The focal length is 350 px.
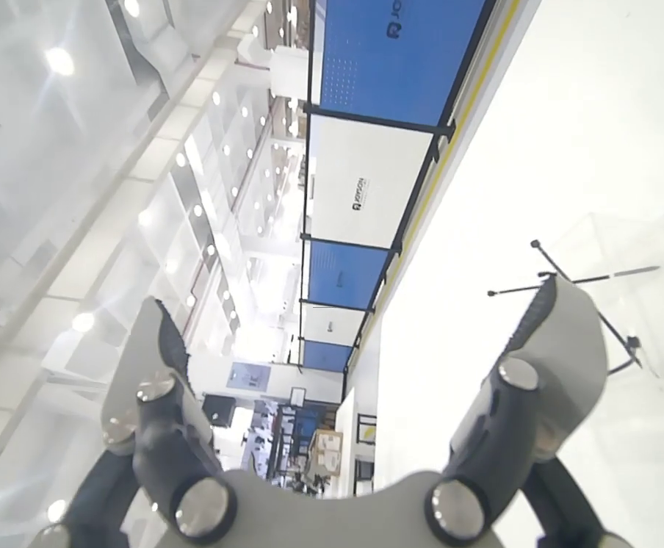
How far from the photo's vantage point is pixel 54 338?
389.8cm

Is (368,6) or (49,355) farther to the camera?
(49,355)

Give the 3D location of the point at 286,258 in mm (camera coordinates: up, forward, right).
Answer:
(254, 5926, -745)

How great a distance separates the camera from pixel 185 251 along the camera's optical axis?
6006 millimetres

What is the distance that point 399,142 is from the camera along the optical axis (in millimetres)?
2545

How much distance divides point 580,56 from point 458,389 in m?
0.341

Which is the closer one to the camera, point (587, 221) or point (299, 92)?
point (587, 221)

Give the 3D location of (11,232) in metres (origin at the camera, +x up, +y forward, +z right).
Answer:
(0.445, 3.682, -3.473)

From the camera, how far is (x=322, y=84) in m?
2.298

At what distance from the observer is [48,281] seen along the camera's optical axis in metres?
4.117

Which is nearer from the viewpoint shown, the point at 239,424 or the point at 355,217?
the point at 355,217

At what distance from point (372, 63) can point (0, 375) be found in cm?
491.5

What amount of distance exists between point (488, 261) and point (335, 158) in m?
2.525

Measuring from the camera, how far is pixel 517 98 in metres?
0.344

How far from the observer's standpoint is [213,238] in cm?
608.8

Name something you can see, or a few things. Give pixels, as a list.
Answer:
- zip ties (621, 273)

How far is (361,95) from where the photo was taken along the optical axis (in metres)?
2.312

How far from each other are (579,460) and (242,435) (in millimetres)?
6022
